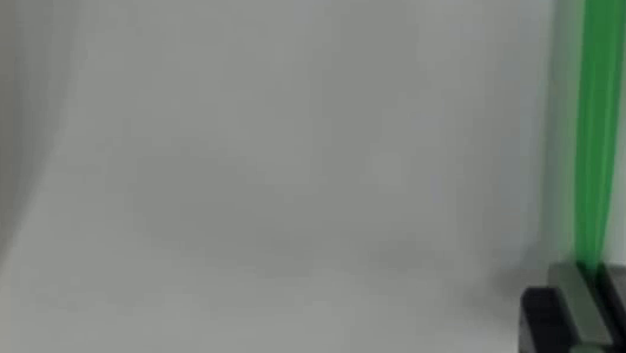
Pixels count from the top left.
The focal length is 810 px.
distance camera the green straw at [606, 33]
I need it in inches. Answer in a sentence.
Looking through the camera, the green straw at [606, 33] is about 5.9 inches away.
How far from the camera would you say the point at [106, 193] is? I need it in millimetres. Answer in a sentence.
In this image, the depth of the point at [106, 193] is roughly 169 millimetres.
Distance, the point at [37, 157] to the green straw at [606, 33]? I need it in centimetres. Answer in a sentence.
The green straw at [606, 33] lies at a distance from the point at [37, 157] of about 11.3 centimetres.
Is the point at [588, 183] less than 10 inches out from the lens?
Yes.
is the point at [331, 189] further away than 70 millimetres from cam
Yes.
